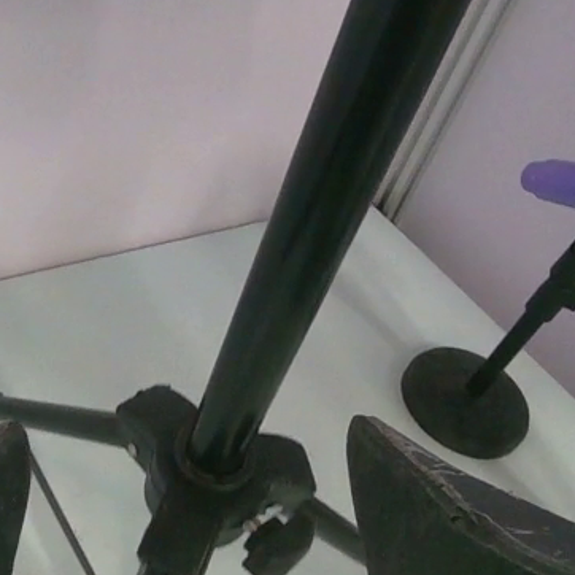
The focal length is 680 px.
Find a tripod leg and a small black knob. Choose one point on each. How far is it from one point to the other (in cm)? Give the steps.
Tripod leg: pixel (91, 426), depth ≈ 26.3 cm
Small black knob: pixel (278, 545), depth ≈ 20.8 cm
Gap across the image ≈ 7.2 cm
Depth gap = 26.3 - 20.8 = 5.5 cm
Distance = √(gap across the image² + depth gap²) = √(7.2² + 5.5²) = 9.1 cm
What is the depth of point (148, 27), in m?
0.481
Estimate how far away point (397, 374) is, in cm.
60.4
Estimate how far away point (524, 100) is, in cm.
64.8
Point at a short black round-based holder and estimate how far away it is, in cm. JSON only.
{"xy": [466, 399], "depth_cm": 57.5}
